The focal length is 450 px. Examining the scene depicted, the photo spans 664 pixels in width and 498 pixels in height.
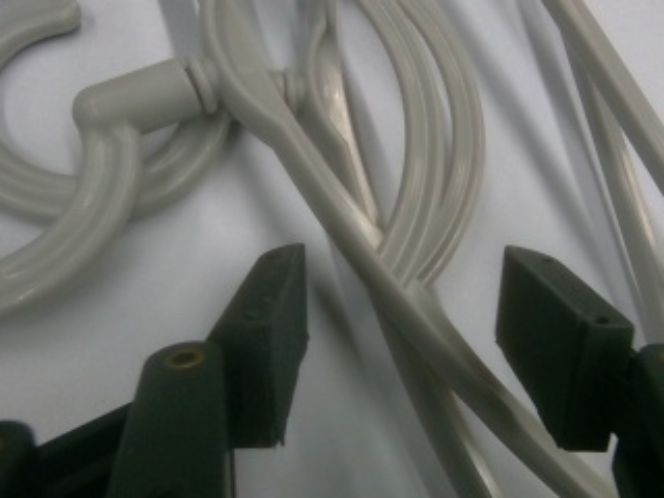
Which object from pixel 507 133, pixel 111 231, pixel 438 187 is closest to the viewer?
pixel 111 231

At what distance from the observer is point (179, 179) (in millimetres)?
115

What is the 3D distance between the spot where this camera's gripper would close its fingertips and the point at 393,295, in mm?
6

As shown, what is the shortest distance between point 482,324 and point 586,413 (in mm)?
56

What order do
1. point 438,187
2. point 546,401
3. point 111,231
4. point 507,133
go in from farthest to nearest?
point 507,133, point 438,187, point 111,231, point 546,401

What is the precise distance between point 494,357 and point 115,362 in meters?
0.095

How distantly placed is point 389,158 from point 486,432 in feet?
0.263

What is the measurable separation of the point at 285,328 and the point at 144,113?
66mm

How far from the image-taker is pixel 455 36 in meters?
0.144

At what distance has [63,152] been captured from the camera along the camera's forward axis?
11.3 centimetres

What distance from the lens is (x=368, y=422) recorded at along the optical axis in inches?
4.32

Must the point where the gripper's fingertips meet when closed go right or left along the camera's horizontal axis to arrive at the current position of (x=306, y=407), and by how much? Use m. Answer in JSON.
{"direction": "left", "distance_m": 0.023}

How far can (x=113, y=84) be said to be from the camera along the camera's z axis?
0.105m

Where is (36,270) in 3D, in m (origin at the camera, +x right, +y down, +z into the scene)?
(-0.061, 0.005, 0.098)

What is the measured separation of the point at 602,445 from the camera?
7.0 centimetres

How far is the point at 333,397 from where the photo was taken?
4.33 inches

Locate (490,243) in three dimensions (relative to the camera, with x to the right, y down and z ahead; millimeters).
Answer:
(48, -2, 133)

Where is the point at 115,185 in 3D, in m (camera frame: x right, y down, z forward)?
(-0.048, -0.014, 0.104)

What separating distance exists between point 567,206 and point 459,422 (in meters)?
0.082

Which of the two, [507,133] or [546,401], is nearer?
[546,401]

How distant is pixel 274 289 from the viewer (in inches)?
2.99

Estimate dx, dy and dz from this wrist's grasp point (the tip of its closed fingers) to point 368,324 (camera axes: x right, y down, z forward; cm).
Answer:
(-0.7, 1.3, 0.6)

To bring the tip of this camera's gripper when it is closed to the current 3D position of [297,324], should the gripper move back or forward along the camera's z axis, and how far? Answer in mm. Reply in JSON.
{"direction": "back", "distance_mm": 26}

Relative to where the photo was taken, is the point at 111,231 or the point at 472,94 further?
the point at 472,94

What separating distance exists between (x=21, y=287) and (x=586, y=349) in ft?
0.351

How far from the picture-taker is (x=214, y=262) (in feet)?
0.373

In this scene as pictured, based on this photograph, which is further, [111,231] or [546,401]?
[111,231]
